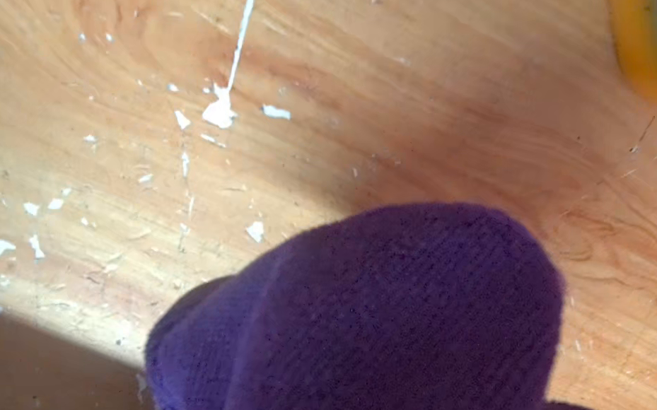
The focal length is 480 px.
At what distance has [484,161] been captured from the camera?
0.196m

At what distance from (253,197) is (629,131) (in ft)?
0.529

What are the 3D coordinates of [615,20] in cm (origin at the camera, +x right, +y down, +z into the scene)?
(11.8, -6.9, 19.1)

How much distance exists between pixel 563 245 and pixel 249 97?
0.468 feet

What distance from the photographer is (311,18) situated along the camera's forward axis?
7.54 inches

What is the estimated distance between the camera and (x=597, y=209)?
198 millimetres

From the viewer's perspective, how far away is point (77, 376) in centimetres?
19.5

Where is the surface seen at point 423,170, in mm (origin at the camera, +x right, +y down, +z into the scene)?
(40, -12, 195)

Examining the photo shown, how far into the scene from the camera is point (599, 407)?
0.664 feet

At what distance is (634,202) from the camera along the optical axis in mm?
198

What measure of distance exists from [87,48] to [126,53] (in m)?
0.013

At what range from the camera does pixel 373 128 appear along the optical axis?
19.4cm

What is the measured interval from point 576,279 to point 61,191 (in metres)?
0.211

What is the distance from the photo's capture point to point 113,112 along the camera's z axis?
0.192 metres

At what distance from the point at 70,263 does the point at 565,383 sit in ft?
0.703

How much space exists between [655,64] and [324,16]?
0.128 metres

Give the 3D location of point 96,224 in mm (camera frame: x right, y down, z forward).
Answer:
(-86, 9, 193)

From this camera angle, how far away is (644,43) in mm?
179
